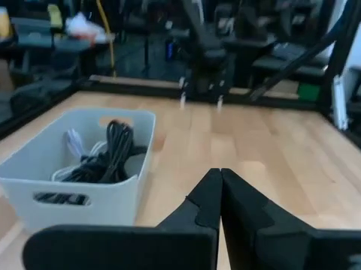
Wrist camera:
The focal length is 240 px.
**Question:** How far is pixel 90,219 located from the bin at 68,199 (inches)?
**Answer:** Just about 1.4 inches.

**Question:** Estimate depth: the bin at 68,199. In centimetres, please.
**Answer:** About 28.5 centimetres.

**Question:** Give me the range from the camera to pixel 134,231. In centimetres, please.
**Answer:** Pixel 134,231 sits about 3.6 centimetres away.

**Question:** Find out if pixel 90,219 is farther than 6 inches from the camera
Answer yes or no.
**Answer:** yes

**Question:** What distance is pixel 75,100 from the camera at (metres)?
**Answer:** Depth: 0.696 metres.

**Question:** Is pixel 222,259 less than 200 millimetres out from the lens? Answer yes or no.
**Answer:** no

